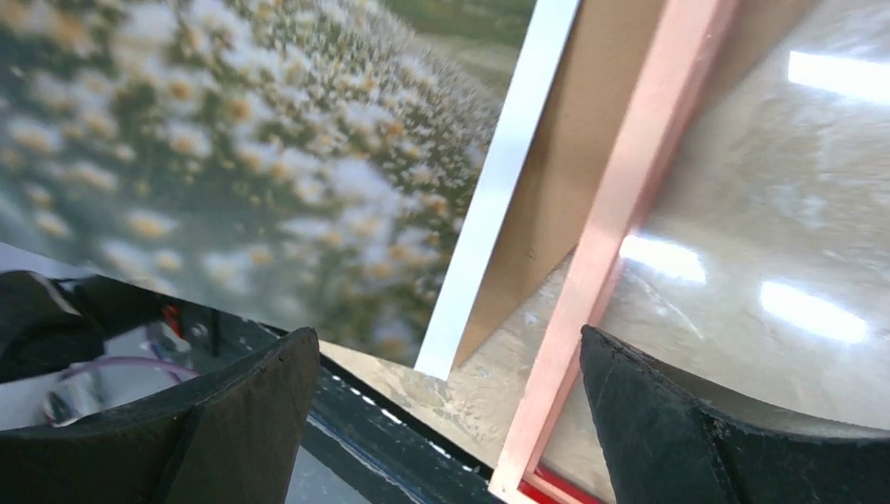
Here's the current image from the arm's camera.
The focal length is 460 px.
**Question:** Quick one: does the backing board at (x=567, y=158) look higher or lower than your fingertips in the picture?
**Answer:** higher

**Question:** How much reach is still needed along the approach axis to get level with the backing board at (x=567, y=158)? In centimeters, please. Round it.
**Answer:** 9 cm

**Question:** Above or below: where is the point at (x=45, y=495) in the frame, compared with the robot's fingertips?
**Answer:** below

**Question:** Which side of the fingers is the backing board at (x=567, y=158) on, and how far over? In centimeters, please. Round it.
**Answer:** right: 5 cm

